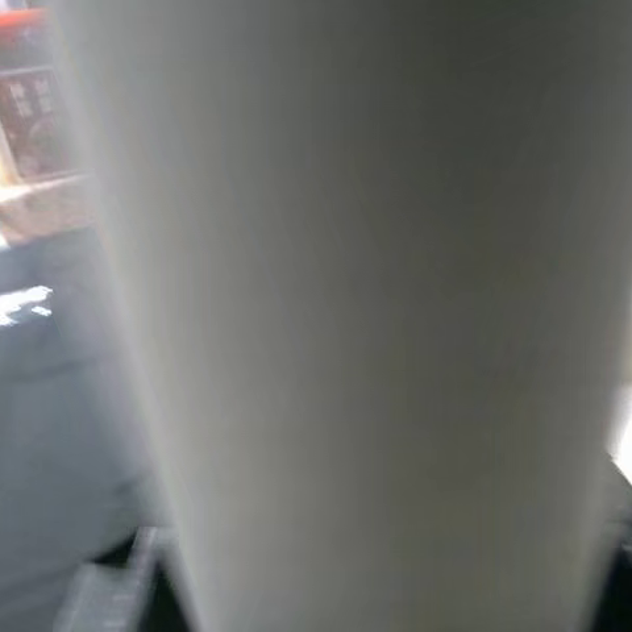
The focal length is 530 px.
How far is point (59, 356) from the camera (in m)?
0.423
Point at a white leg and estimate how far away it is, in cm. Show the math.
Location: (371, 316)
Endpoints: (125, 315), (627, 315)
Apparent span = 627 − 125 = 502 px
True span ≈ 4.6 cm
Distance = focal length × true span ÷ apparent span = 530 × 4.6 ÷ 502 = 4.9 cm
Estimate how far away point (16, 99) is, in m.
0.929
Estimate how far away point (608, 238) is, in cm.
4.3
